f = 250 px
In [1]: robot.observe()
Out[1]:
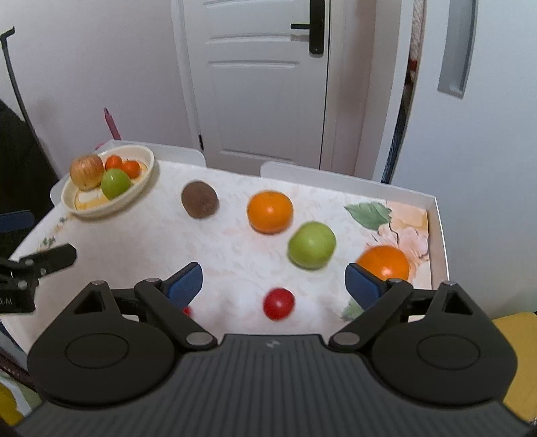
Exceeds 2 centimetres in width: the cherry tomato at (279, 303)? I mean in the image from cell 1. Yes
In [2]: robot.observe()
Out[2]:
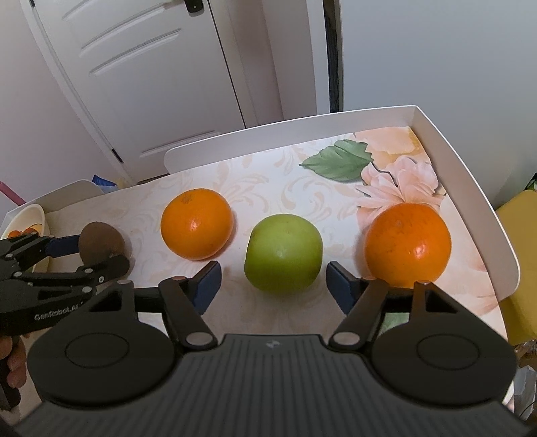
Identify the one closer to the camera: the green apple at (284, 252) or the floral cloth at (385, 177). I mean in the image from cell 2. The green apple
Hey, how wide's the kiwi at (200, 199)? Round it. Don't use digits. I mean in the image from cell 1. Five centimetres
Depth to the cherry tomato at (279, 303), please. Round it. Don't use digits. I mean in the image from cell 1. Twenty-three centimetres
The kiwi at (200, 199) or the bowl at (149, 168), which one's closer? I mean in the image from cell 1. The kiwi
